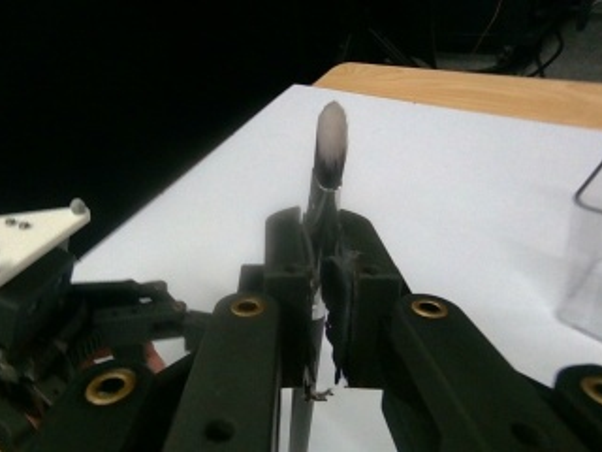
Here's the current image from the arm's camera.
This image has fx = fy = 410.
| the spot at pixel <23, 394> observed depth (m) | 0.170 |
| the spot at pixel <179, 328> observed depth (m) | 0.217 |
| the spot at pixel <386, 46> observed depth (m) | 1.458 |
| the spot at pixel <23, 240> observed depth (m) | 0.169 |
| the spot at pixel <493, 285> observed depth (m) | 0.289 |
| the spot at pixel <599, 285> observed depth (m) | 0.219 |
